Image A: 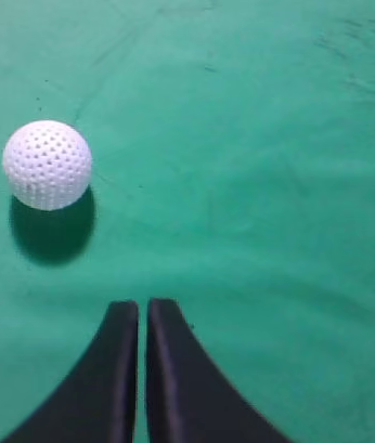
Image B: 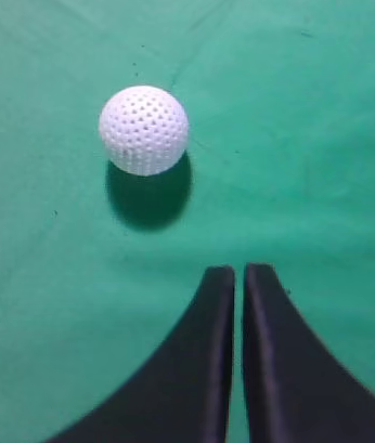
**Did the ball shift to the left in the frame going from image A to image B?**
no

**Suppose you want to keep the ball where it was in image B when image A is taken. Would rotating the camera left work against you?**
no

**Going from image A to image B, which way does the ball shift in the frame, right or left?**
right

